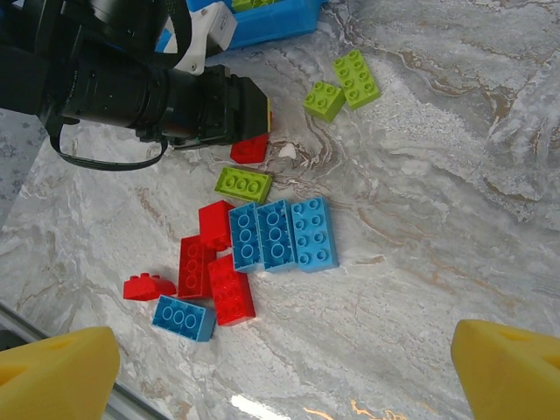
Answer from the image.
Input: Lateral offset direction of the small lime green brick at (248,185) relative to the TCP: left or right?
a: left
b: right
Output: a: left
Input: From the tips of the fingers, how far forward along the approach axis is the green lego at (360,89)?
a: 547mm
b: 293mm
Output: b: 293mm
Input: How do I reposition the tool tip sideways and up or down so it's aimed at the green lego at (360,89)?
a: left: 80mm, down: 36mm
b: right: 80mm, up: 36mm
c: right: 80mm, down: 36mm
d: left: 80mm, up: 36mm
Output: b: right: 80mm, up: 36mm
Input: Fingertips to the blue brick at (191,321): how far?
a: 270mm
b: 565mm
Output: a: 270mm
Input: In gripper-forward terms, how far away is the small lime green brick at (248,185) from the tips?
a: 437mm
b: 271mm
c: 1130mm
d: 703mm
Output: b: 271mm
